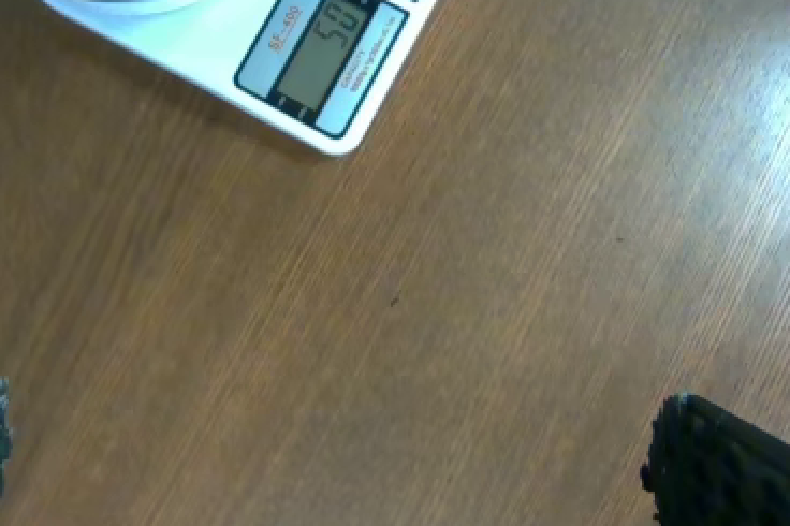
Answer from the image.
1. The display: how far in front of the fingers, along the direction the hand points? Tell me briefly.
About 24.7 centimetres, forward only.
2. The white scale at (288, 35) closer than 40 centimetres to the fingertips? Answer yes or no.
Yes
